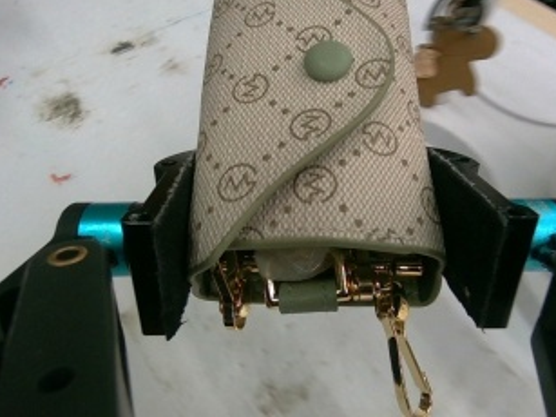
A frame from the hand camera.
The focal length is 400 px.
Question: Would you mind estimating how wide the grey-green button is? Tell me briefly.
Answer: Around 11 mm across.

Question: Give me the depth of the small brown bear charm. Tell me briefly.
Answer: Looks like 204 mm.

